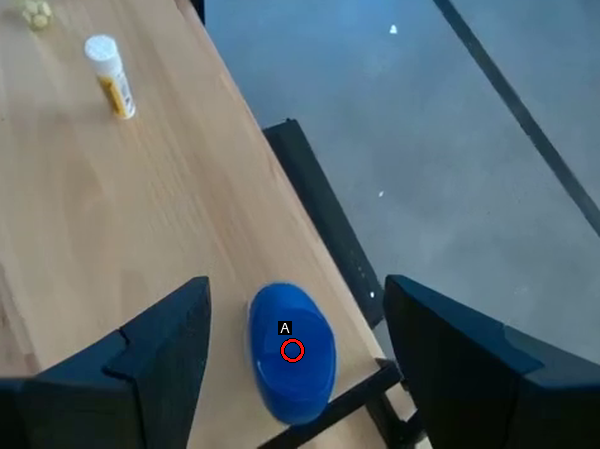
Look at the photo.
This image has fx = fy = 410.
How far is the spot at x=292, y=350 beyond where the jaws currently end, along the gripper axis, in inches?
2.4 in
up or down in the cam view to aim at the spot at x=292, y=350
down
